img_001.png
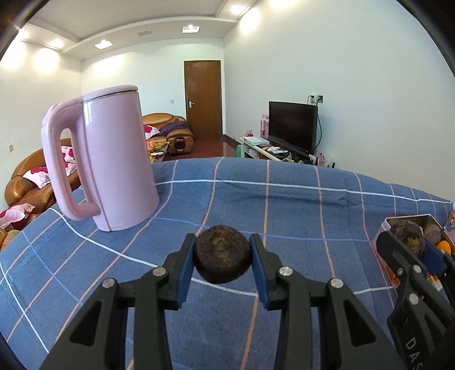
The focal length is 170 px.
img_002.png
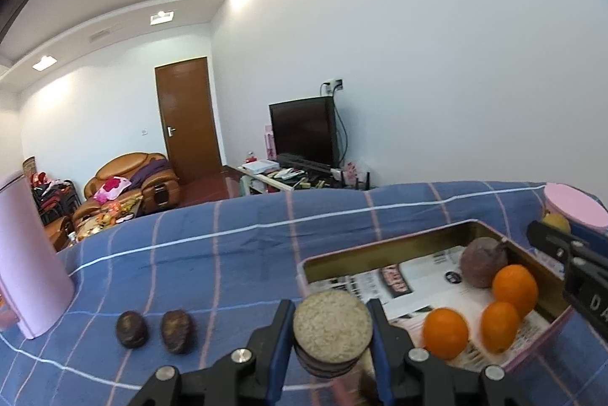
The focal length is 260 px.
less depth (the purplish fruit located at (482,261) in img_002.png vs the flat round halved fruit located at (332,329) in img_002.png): the flat round halved fruit
